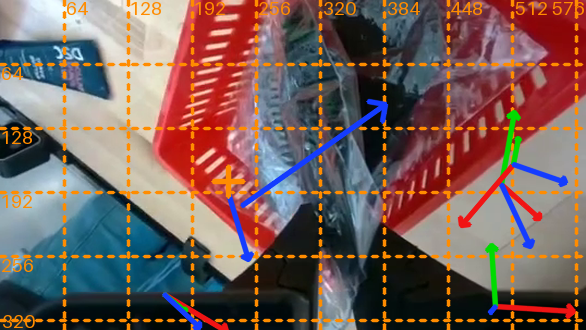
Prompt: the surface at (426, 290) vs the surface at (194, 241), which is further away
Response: the surface at (194, 241)

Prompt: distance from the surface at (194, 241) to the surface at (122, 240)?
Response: 4.1 in

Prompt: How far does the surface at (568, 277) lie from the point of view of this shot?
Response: 6.4 in

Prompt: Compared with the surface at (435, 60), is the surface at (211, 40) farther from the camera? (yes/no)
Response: yes

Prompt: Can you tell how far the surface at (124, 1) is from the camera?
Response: 8.7 in

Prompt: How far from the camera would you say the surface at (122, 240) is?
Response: 14.5 in

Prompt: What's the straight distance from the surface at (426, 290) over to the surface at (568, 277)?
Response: 6.0 in

